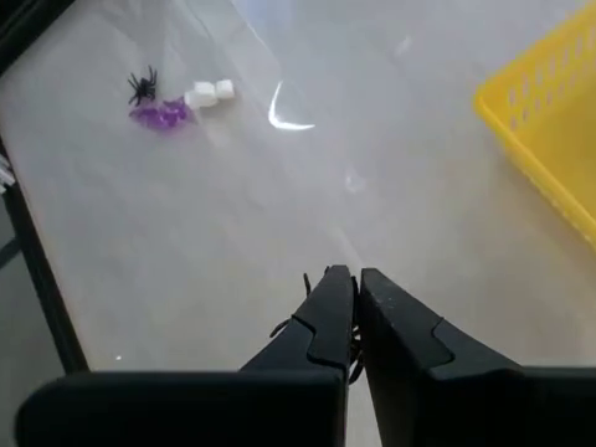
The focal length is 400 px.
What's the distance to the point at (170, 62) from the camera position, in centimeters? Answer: The camera is 32.1 cm from the point at (170, 62).
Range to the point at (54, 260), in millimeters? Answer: 332 mm from the camera.
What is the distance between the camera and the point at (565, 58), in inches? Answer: Around 6.9 in.
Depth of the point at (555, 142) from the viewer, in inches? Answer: I'd estimate 7.9 in.
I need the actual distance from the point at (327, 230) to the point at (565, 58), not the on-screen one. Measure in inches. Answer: Best guess: 5.8 in.
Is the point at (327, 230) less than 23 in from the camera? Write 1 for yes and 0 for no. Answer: 1
